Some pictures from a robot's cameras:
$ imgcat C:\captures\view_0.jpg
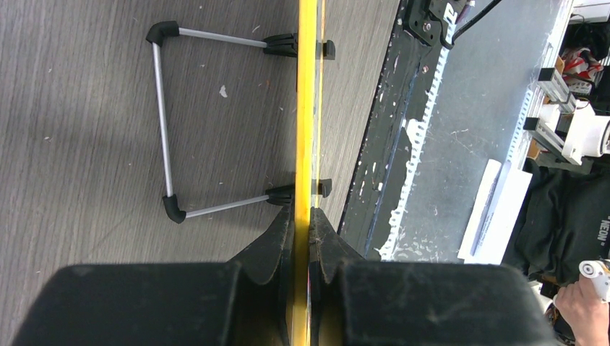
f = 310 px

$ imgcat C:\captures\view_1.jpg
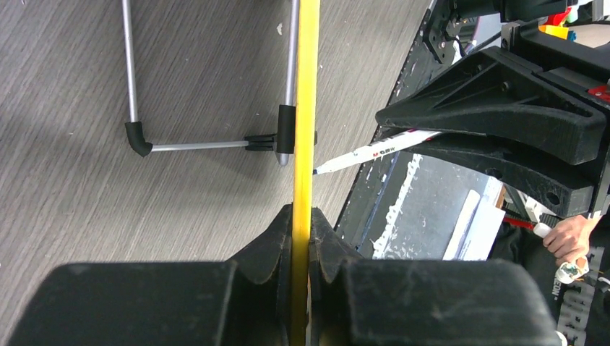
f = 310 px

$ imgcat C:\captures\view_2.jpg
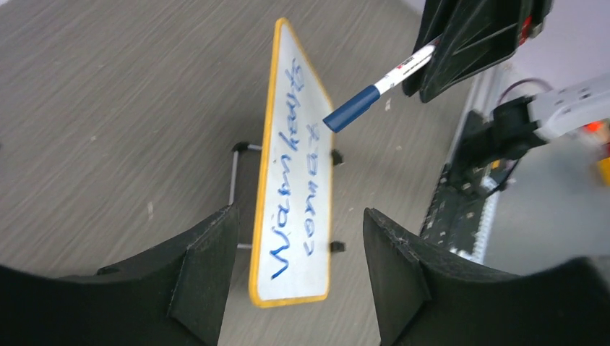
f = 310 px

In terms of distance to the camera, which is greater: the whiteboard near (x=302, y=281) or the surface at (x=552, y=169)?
the surface at (x=552, y=169)
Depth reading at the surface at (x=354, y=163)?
53.2 centimeters
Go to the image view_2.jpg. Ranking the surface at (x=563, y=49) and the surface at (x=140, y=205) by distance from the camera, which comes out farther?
the surface at (x=563, y=49)
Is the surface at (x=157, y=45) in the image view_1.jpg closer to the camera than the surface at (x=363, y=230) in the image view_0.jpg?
yes
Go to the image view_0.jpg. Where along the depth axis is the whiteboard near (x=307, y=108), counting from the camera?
10.8 centimeters
